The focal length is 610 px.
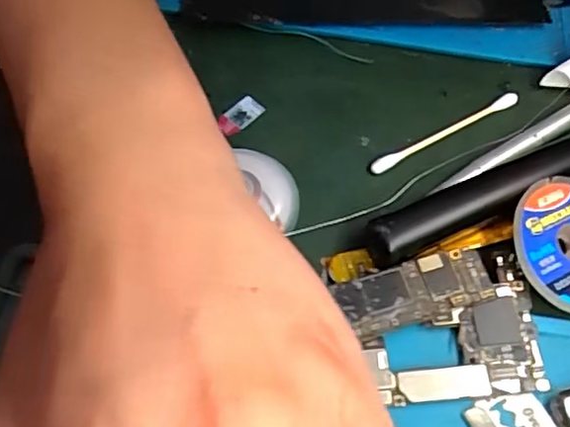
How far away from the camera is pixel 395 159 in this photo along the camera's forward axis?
0.758 feet

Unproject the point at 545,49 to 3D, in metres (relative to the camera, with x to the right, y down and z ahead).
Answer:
(0.113, -0.071, 0.251)

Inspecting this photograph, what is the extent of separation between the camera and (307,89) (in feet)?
0.806

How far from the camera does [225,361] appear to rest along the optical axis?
0.141 m

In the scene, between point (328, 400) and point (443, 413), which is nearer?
point (328, 400)

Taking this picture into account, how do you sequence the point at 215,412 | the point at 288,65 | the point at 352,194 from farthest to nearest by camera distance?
the point at 288,65 > the point at 352,194 > the point at 215,412

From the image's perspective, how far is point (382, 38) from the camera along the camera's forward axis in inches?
10.07

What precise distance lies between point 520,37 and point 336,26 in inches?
3.17

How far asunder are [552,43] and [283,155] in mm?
129

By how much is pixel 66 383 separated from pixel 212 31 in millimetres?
163

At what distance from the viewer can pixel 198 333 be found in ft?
0.473

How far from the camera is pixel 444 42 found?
0.256m

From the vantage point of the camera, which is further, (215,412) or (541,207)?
(541,207)

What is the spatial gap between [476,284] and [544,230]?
3.0 cm

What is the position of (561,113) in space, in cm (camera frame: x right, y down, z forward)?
(11.0, -4.0, 23.4)

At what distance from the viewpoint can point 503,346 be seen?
0.195 meters

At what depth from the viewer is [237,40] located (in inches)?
10.03

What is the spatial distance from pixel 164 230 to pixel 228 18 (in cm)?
13.2

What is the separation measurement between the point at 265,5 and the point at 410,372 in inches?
6.27

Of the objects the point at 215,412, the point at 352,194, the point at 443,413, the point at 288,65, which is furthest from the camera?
the point at 288,65

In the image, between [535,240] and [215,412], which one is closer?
[215,412]

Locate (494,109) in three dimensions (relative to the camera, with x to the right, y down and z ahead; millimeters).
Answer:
(86, -43, 241)

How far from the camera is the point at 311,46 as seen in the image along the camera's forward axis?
25.7 cm
